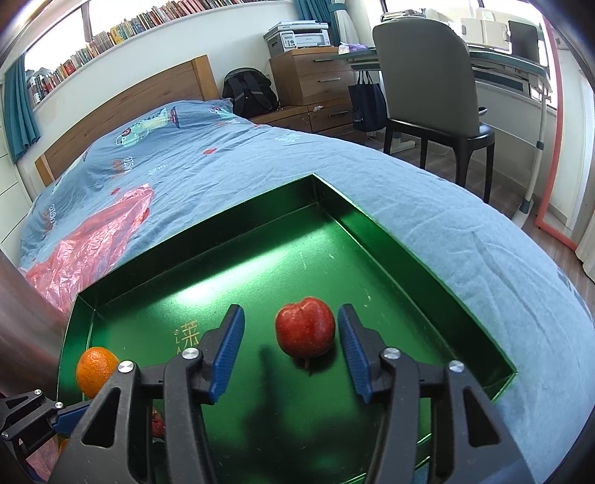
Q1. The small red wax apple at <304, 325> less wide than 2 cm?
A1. no

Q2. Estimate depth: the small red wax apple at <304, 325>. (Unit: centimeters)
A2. 10.6 cm

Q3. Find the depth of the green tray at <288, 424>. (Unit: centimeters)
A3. 9.4 cm

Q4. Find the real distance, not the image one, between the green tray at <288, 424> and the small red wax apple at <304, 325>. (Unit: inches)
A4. 2.2 in

